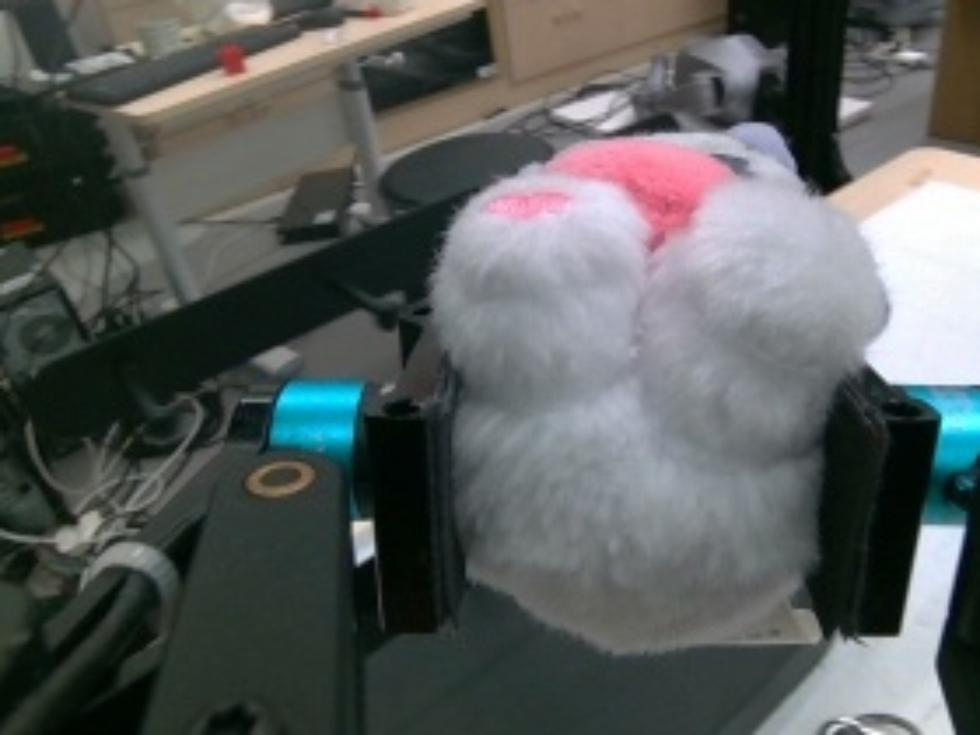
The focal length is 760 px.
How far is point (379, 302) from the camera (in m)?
0.252
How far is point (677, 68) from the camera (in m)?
2.447
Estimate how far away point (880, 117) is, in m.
2.455
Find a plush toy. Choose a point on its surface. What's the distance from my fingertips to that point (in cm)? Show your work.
Where the fingertips would meet: pixel (607, 364), depth ≈ 11.4 cm
Plush toy: pixel (659, 299), depth ≈ 7.6 cm
Forward = object depth − fingertip depth = 7.6 − 11.4 = -3.8 cm
Right of the fingertips ≈ 0.2 cm
Down from the fingertips ≈ -0.9 cm
Distance = √(forward² + right² + down²) = √((-3.8)² + 0.2² + (-0.9)²) = 3.9 cm
